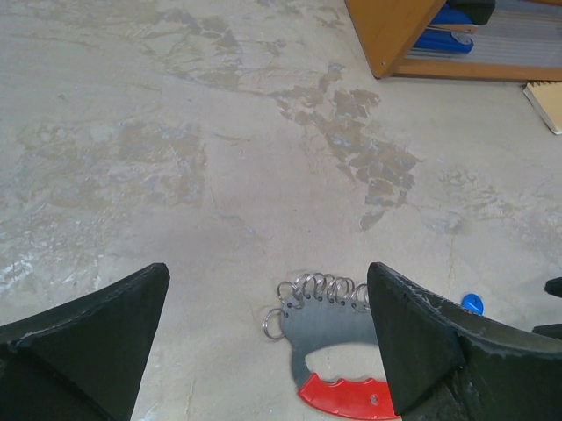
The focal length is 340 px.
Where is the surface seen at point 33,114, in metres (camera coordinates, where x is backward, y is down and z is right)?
(-0.278, -0.082, -0.207)

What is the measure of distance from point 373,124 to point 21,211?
0.332 metres

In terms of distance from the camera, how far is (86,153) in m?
0.277

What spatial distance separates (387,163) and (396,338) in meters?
0.276

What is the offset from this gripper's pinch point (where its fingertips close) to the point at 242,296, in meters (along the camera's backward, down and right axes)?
(-0.120, 0.040, -0.025)

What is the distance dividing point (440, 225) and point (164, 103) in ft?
0.970

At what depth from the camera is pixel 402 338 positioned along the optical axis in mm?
105

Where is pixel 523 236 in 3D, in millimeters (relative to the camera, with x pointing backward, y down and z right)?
(-373, 25, 263)

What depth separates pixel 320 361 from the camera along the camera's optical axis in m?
0.264

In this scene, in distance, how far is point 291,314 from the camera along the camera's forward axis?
0.271 meters

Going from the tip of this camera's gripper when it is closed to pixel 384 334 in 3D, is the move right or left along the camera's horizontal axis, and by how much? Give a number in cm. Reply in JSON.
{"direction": "right", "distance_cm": 4.4}

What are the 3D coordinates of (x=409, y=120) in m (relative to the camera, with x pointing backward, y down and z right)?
(-0.394, -0.108, 0.144)

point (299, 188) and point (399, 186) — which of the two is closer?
point (299, 188)

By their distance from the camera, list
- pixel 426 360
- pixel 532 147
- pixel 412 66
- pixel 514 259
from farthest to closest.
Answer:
pixel 532 147, pixel 412 66, pixel 514 259, pixel 426 360

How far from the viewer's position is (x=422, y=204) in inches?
13.85

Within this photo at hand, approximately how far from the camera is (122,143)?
0.289 meters

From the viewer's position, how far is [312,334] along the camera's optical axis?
0.269m

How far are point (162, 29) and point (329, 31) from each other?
0.197 metres

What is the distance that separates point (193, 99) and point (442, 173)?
0.898 feet

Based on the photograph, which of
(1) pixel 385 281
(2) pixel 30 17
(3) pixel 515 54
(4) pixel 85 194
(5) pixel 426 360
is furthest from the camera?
(3) pixel 515 54

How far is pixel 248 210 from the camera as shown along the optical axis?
0.297 meters

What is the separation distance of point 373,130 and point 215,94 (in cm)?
17.1

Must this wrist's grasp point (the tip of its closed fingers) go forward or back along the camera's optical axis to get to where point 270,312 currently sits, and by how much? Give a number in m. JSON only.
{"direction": "forward", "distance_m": 0.120}

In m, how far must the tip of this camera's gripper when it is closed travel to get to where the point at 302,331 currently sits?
0.139

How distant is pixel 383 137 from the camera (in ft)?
1.224

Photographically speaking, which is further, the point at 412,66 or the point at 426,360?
the point at 412,66

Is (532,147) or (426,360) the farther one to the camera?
(532,147)
